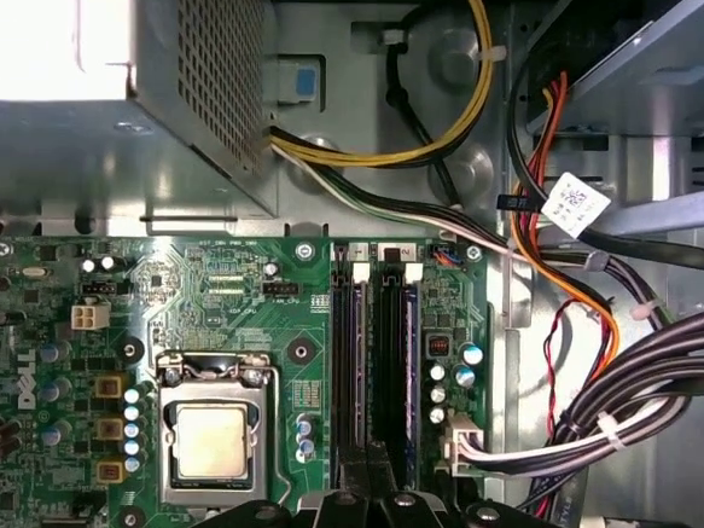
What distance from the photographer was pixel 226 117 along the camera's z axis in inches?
4.81

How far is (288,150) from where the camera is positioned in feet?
0.636

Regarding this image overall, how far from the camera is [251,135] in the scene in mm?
156

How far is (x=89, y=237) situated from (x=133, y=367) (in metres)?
0.060

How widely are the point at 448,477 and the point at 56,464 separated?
0.554 feet

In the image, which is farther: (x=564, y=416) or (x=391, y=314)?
(x=391, y=314)

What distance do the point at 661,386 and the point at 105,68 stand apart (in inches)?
6.42

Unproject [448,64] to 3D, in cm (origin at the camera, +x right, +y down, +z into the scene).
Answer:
(4.3, -9.0, 21.9)

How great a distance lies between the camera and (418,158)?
18.5 cm

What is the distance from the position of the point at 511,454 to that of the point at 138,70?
0.155 metres

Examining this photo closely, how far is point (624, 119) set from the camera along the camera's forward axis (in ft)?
0.636

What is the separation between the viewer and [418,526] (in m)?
0.092

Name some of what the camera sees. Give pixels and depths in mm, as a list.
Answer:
- CPU socket (211, 436): 198 mm

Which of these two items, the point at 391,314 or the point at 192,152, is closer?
the point at 192,152

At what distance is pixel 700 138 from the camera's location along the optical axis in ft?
0.711

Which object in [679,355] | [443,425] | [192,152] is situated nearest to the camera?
[192,152]

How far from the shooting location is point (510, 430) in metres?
0.216

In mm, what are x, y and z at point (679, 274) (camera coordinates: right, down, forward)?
(153, 5, 227)
